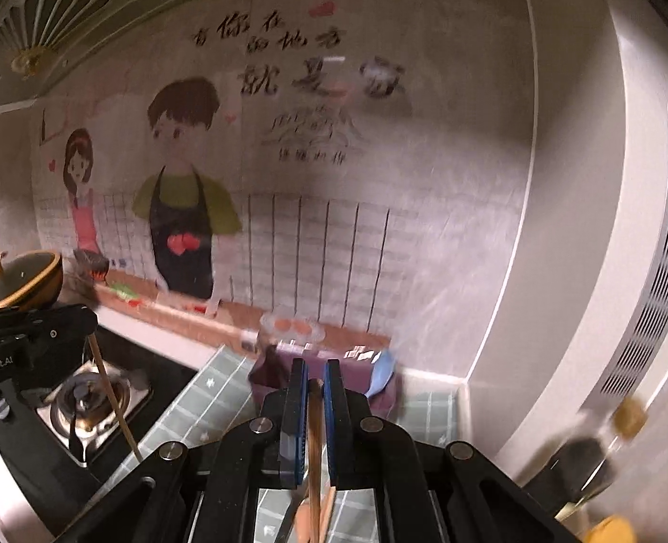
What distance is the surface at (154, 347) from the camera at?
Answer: Around 20.4 in
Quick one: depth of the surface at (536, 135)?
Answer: Around 11.0 in
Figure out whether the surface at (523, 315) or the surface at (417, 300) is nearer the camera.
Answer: The surface at (523, 315)
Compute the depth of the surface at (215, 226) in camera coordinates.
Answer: Around 17.9 in
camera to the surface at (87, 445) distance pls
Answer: Around 10.4 in
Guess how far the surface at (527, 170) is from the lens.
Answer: Around 11.9 in
